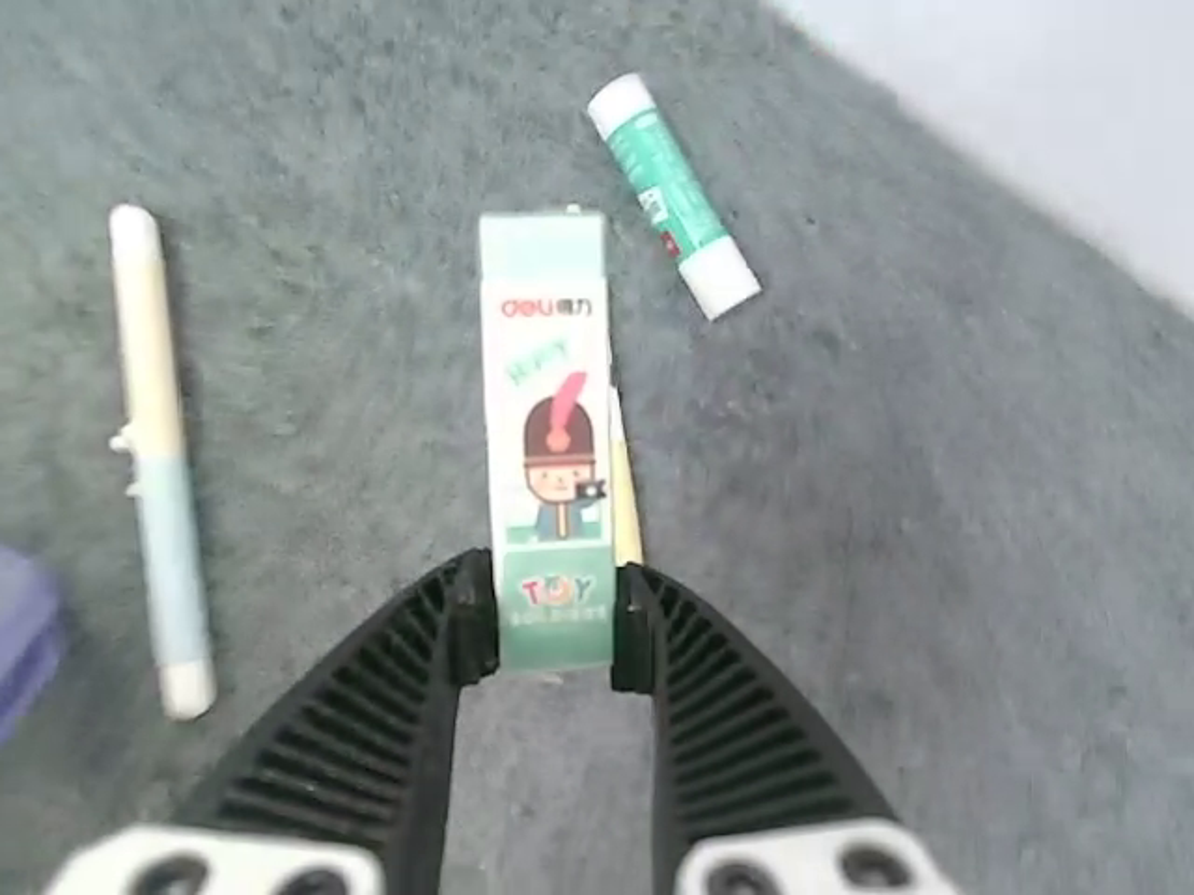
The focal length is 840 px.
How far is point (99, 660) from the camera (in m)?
0.24
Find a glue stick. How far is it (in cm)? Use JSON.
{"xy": [672, 191], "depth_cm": 28.2}
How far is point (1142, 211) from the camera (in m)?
0.31
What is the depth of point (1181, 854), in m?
0.30
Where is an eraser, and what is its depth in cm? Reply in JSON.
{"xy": [543, 429], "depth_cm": 12.6}
